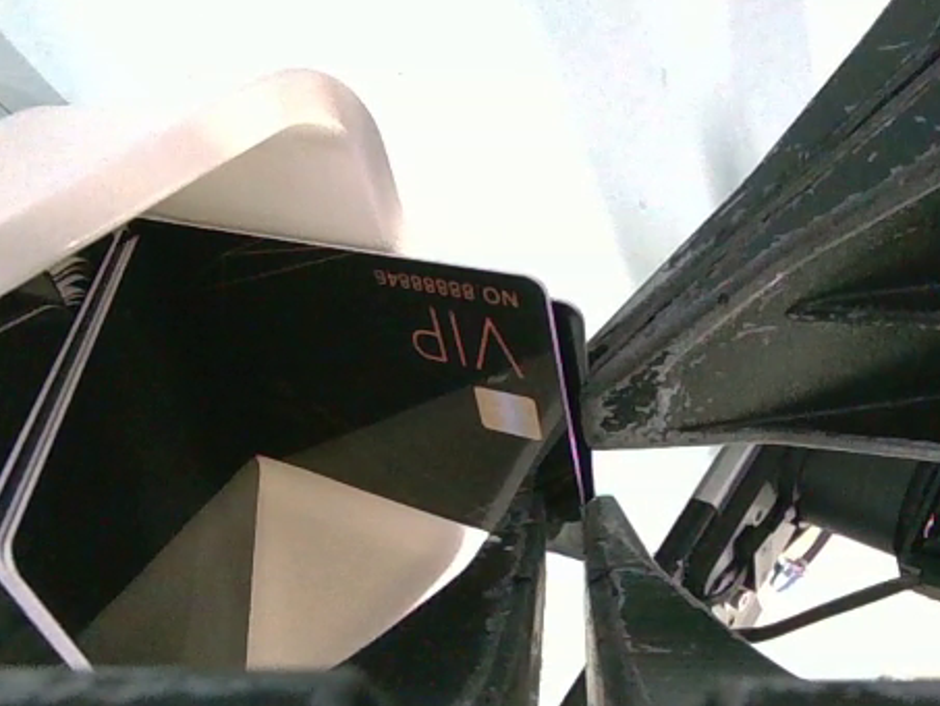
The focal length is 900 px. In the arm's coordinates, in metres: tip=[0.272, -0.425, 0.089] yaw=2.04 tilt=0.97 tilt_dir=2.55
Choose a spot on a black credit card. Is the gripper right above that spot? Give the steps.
Black credit card: at (347, 364)
Where the gripper would land: (561, 512)
Gap right in the image ≈ -0.015 m
Gap up in the image ≈ 0.023 m
Image right, in the arm's axes = (cos(yaw), sin(yaw)) = (cos(2.04), sin(2.04)) = (-0.452, 0.892)
Image up, in the arm's axes = (-sin(yaw), cos(yaw)) = (-0.892, -0.452)
Move = gap right × image right + gap up × image up = -0.015 × (-0.452, 0.892) + 0.023 × (-0.892, -0.452) = (-0.014, -0.024) m
New position = tip + move = (0.272, -0.425) + (-0.014, -0.024) = (0.258, -0.449) m
Length of the move = √((-0.014)² + (-0.024)²) = 0.028 m
Lined up (within 0.02 m)? 0.028 ≥ 0.02, so no
